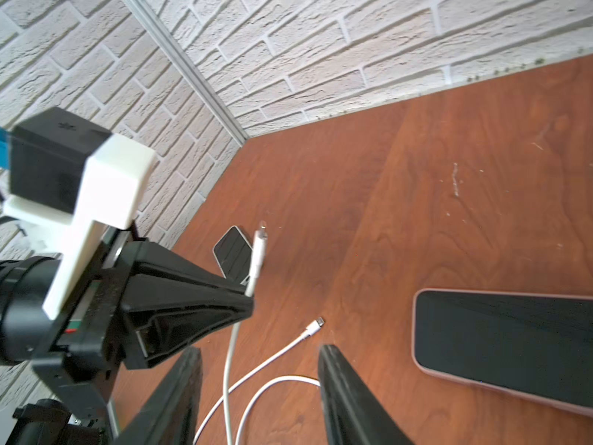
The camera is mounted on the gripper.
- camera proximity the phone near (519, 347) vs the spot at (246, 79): the phone near (519, 347)
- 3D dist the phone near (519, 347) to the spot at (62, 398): 31.4 cm
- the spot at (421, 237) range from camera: 32.1 cm
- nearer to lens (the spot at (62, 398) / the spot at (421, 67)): the spot at (62, 398)
